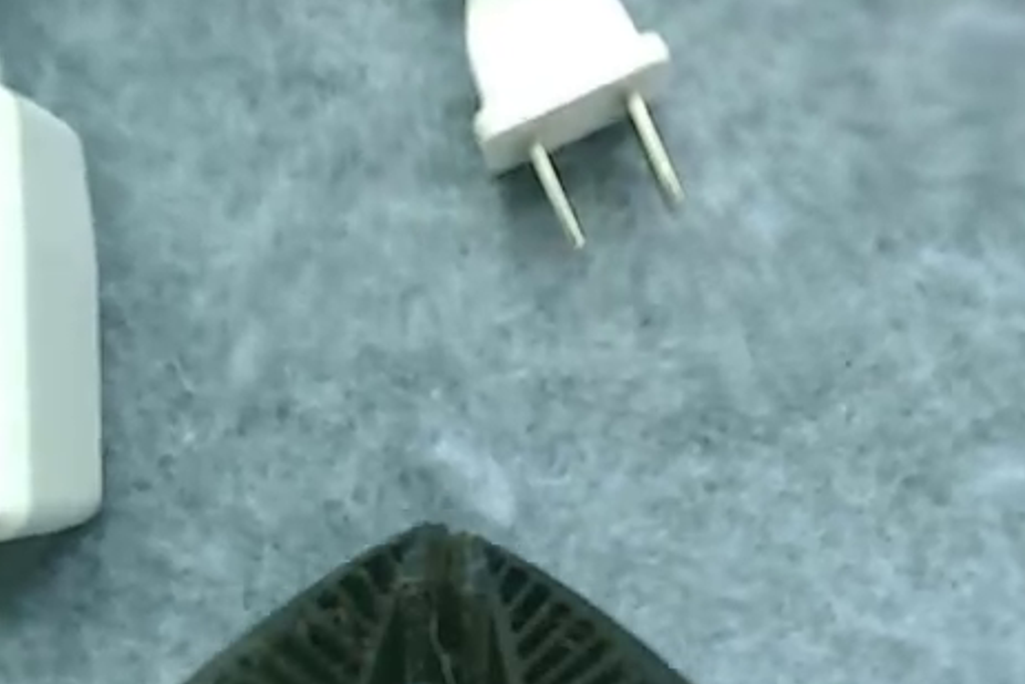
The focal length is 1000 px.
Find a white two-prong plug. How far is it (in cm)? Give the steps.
Position in the image: (563, 63)
Endpoints: (467, 50), (630, 16)
Apparent span = sqrt((630 - 467)^2 + (50 - 16)^2) = 167 px
Physical span ≈ 1.9 cm
Distance from the camera = focal length * physical span / apparent span = 1000 * 1.9 / 167 = 11.4 cm
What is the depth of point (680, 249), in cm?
12.4
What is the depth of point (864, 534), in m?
0.123
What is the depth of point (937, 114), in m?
0.124
